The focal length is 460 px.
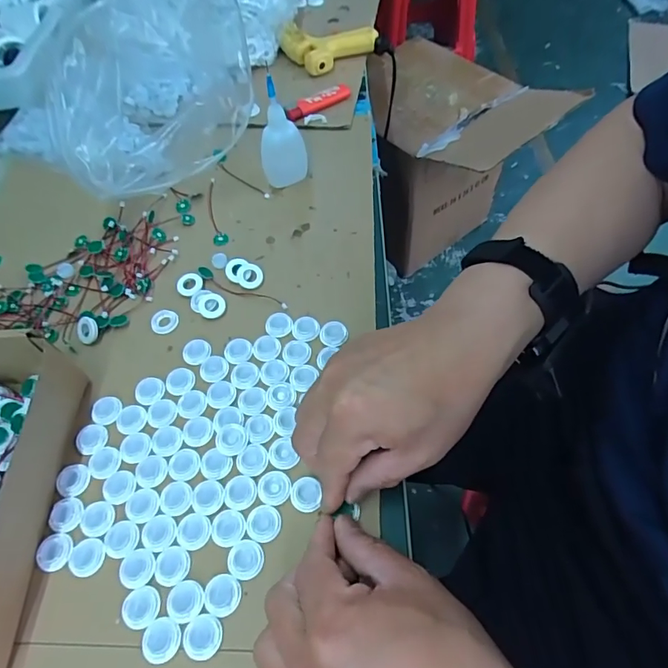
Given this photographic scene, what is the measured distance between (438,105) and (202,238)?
0.79 m

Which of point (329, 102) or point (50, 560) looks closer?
point (50, 560)

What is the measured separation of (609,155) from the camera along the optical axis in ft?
1.10

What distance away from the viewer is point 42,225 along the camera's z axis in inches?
18.38

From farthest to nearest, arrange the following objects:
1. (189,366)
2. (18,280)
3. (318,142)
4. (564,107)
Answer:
(564,107) → (318,142) → (18,280) → (189,366)

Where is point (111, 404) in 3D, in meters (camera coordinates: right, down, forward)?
(-0.173, 0.055, 0.356)

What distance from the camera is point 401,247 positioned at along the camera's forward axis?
1210mm

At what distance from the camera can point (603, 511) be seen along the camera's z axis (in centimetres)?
36.4

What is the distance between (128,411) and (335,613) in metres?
0.22

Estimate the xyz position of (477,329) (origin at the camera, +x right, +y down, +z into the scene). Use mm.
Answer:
(84, -3, 269)

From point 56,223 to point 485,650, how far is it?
0.50 meters

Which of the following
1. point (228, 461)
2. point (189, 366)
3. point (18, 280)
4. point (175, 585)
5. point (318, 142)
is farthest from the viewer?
point (318, 142)

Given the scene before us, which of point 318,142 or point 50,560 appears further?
point 318,142

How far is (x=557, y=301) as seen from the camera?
0.950ft

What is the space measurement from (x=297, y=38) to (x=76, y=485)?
1.802 feet

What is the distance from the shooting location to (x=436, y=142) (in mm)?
942

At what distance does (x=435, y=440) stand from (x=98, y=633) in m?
0.24

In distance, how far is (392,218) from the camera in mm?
1110

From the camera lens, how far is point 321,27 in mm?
673

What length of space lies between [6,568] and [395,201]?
3.158 feet

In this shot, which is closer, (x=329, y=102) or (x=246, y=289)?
(x=246, y=289)

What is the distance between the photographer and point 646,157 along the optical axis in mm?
323

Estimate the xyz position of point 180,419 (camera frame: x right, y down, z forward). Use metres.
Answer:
(-0.117, 0.065, 0.349)
